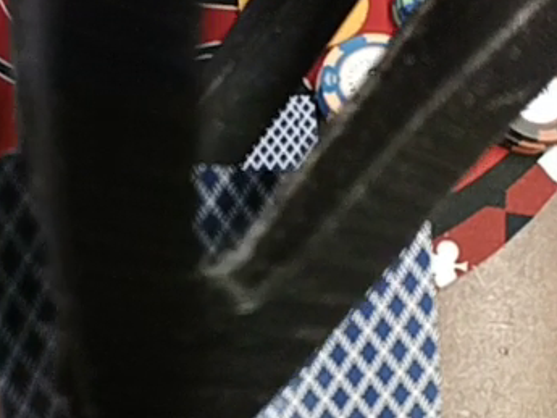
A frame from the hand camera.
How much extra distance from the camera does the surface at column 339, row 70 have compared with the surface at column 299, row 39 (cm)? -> about 10.0 centimetres
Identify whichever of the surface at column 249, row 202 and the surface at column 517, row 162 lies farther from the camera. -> the surface at column 517, row 162
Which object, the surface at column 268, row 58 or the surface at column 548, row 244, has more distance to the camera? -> the surface at column 548, row 244
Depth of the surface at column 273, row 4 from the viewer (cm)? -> about 7.7 centimetres
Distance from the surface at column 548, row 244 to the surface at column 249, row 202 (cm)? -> about 14.4 centimetres
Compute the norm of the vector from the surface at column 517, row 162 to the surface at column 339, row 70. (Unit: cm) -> about 6.9 centimetres
